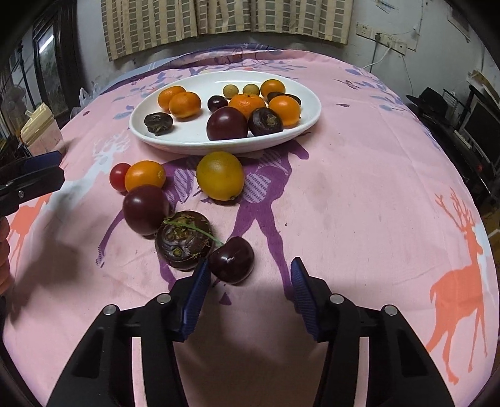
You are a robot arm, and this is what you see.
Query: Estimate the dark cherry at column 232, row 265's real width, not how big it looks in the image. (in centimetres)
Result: 2.8 cm
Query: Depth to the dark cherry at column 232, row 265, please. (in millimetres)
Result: 106 mm
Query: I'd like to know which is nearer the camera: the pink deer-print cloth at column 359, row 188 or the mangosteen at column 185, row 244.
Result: The mangosteen
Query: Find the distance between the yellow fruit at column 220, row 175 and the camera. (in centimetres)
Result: 13.7 cm
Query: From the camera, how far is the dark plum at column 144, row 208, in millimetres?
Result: 119 mm
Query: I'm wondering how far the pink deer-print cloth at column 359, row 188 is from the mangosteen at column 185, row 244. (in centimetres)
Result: 15.9 cm
